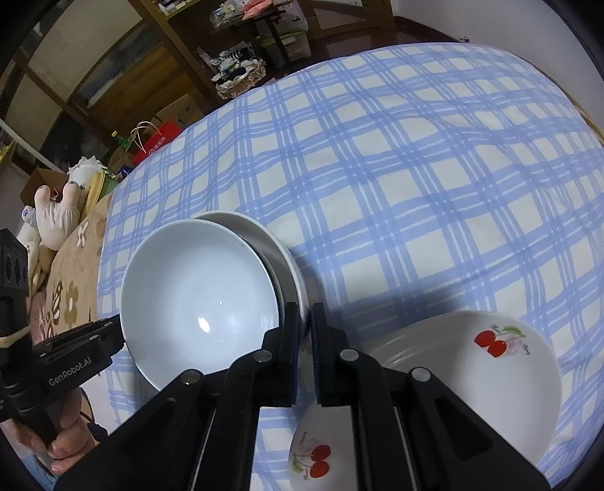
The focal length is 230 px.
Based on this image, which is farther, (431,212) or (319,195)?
(319,195)

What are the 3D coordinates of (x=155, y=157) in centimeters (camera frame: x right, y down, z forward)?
(-25.8, -16.5, 32.8)

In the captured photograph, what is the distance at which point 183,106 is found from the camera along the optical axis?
0.820m

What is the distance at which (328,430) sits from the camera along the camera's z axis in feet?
0.362

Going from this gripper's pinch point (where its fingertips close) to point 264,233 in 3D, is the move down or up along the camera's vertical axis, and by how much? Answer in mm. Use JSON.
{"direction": "up", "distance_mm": 47}

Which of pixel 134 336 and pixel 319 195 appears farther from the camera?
pixel 319 195

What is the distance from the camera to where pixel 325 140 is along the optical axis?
21.1 centimetres

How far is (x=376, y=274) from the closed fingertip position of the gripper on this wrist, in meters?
0.061

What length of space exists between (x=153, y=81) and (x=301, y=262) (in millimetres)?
1359

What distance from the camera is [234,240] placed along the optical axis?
131 mm

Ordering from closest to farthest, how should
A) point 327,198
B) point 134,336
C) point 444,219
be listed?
1. point 134,336
2. point 444,219
3. point 327,198

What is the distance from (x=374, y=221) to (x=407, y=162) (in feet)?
0.208

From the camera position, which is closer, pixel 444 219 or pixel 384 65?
pixel 444 219

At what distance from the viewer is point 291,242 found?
18.4 centimetres

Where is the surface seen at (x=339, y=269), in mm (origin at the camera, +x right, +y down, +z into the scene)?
(27, 13, 165)

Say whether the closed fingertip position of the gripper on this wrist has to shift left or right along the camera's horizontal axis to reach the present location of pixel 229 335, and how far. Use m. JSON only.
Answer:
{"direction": "left", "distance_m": 0.052}

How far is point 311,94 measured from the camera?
0.247m

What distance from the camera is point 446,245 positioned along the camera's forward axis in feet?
0.463

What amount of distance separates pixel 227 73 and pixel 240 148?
1014 mm

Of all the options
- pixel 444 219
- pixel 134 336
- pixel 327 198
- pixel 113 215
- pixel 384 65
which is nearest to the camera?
pixel 134 336

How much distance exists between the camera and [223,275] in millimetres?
149

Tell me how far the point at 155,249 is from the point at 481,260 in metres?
0.226

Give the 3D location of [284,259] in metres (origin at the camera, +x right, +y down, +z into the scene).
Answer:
(-0.009, 0.005, 0.127)

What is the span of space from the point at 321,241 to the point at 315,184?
5.1cm

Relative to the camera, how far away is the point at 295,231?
0.185m

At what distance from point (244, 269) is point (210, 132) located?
0.827ft

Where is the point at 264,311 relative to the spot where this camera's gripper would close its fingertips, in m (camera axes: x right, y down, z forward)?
(-0.024, 0.001, 0.012)
